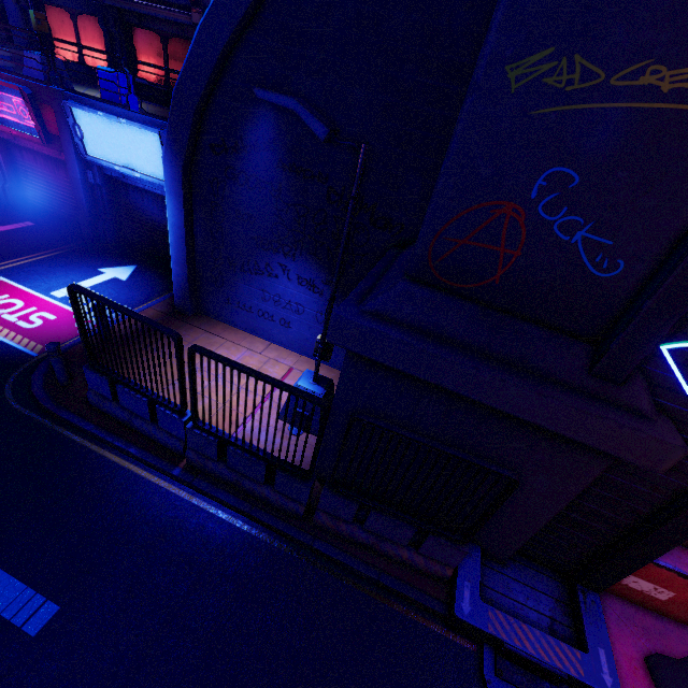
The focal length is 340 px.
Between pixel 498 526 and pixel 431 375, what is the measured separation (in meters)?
3.37

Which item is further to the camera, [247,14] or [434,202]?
[247,14]

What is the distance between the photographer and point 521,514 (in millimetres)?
5582

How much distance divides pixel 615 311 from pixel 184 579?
7.12 metres

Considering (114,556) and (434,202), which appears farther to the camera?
(114,556)

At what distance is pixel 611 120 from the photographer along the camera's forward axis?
130 inches

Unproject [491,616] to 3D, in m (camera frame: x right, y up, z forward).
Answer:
(2.34, -4.32, 5.45)

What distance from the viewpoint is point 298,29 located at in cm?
627

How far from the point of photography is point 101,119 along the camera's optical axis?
399 inches

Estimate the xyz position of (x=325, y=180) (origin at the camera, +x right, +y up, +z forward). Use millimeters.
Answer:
(-406, 3537, 7422)

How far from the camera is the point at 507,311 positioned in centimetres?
452

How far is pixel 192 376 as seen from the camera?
555 centimetres

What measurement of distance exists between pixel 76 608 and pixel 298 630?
3137 mm

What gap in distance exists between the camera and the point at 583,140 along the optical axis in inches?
135

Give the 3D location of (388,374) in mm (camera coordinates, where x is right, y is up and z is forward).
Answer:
(667, -458, 5141)

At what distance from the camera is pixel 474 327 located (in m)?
4.54

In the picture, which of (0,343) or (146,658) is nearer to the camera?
(146,658)

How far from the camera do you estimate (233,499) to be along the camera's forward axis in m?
6.32

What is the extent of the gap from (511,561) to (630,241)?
5.89 m

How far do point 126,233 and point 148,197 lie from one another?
2216mm

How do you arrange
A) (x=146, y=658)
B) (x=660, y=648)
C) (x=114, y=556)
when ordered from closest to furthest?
(x=146, y=658)
(x=114, y=556)
(x=660, y=648)

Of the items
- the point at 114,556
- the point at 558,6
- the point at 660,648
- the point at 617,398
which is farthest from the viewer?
the point at 660,648

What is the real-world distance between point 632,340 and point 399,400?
116 inches
